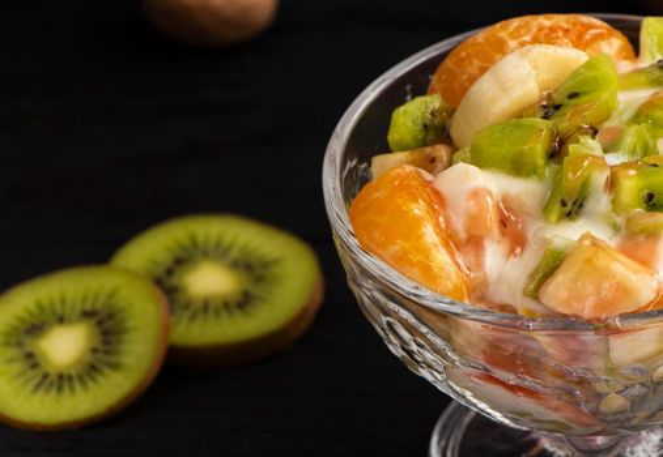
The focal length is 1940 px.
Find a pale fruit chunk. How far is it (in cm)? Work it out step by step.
Position in the image: (513, 88)
Edges: (450, 132), (573, 48)
Apparent span = √((573 - 450)² + (132 - 48)²) = 149 px
True span ≈ 2.9 cm
Distance = focal length × true span / apparent span = 1940 × 2.9 / 149 = 37.8 cm
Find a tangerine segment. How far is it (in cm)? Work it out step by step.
Position in the image: (517, 38)
Edges: (436, 72), (621, 33)
Apparent span = √((621 - 436)² + (72 - 33)²) = 189 px
True span ≈ 3.8 cm
Distance = focal length × true span / apparent span = 1940 × 3.8 / 189 = 39.0 cm
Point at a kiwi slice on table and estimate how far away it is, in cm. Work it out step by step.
Position in the image: (226, 285)
Edges: (119, 251), (313, 314)
Apparent span = √((313 - 119)² + (314 - 251)²) = 204 px
True span ≈ 4.9 cm
Distance = focal length × true span / apparent span = 1940 × 4.9 / 204 = 46.6 cm
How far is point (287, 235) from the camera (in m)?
0.48
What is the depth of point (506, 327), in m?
0.34
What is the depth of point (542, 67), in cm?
37.5
